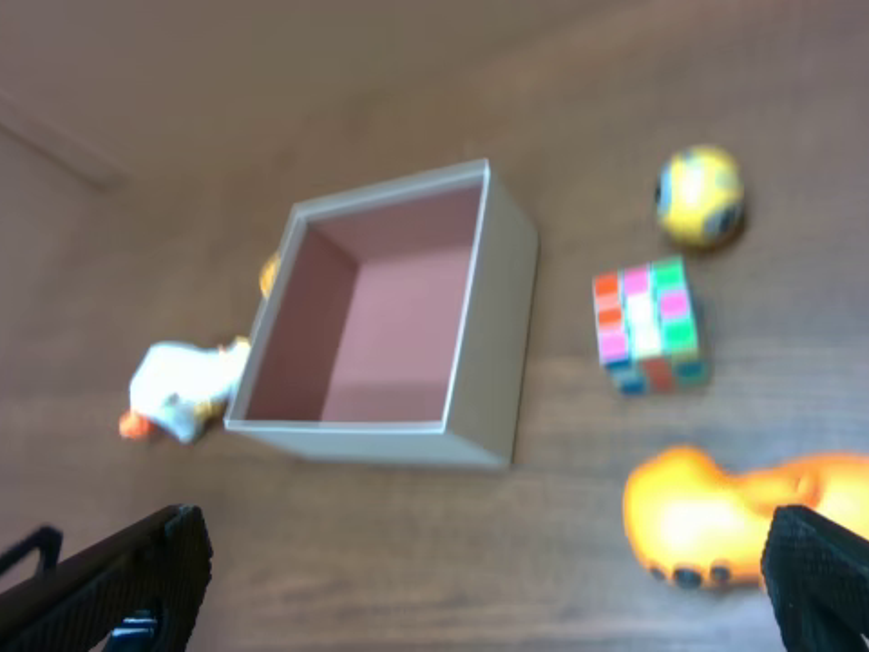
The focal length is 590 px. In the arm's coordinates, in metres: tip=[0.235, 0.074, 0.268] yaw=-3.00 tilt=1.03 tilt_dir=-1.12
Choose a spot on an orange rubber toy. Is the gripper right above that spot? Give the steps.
Orange rubber toy: at (697, 509)
Where the gripper would land: (709, 626)
Offset right in the picture ≈ 0.011 m (measured parallel to the ground, though from here the point appears left of the landing spot)
Offset up in the picture ≈ 0.048 m
Picture right, in the arm's axes = (cos(yaw), sin(yaw)) = (cos(-3.00), sin(-3.00)) = (-0.990, -0.141)
Picture up, in the arm's axes = (-sin(yaw), cos(yaw)) = (0.141, -0.990)
Move = offset right × picture right + offset up × picture up = 0.011 × (-0.990, -0.141) + 0.048 × (0.141, -0.990) = (-0.004, -0.049) m
Goal = tip + move = (0.235, 0.074) + (-0.004, -0.049) = (0.231, 0.025) m
Length of the move = √((-0.004)² + (-0.049)²) = 0.049 m
Lined up (within 0.02 m)? 0.049 ≥ 0.02, so no
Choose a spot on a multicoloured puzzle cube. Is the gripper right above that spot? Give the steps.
Multicoloured puzzle cube: at (641, 297)
Where the gripper would land: (709, 626)
Offset right in the picture ≈ -0.001 m
Offset up in the picture ≈ 0.173 m
Picture right, in the arm's axes = (cos(yaw), sin(yaw)) = (cos(-3.00), sin(-3.00)) = (-0.990, -0.141)
Picture up, in the arm's axes = (-sin(yaw), cos(yaw)) = (0.141, -0.990)
Move = offset right × picture right + offset up × picture up = -0.001 × (-0.990, -0.141) + 0.173 × (0.141, -0.990) = (0.025, -0.171) m
Goal = tip + move = (0.235, 0.074) + (0.025, -0.171) = (0.260, -0.097) m
Length of the move = √(0.025² + (-0.171)²) = 0.173 m
Lined up (within 0.02 m)? 0.173 ≥ 0.02, so no
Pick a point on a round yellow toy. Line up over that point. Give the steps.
Round yellow toy: at (697, 183)
Where the gripper would land: (709, 626)
Offset right in the picture ≈ 0.044 m (measured parallel to the ground, though from here the point appears left of the landing spot)
Offset up in the picture ≈ 0.244 m
Picture right, in the arm's axes = (cos(yaw), sin(yaw)) = (cos(-3.00), sin(-3.00)) = (-0.990, -0.141)
Picture up, in the arm's axes = (-sin(yaw), cos(yaw)) = (0.141, -0.990)
Move = offset right × picture right + offset up × picture up = 0.044 × (-0.990, -0.141) + 0.244 × (0.141, -0.990) = (-0.009, -0.248) m
Goal = tip + move = (0.235, 0.074) + (-0.009, -0.248) = (0.226, -0.174) m
Length of the move = √((-0.009)² + (-0.248)²) = 0.248 m
Already lined up (within 0.02 m)? 0.248 ≥ 0.02, so no
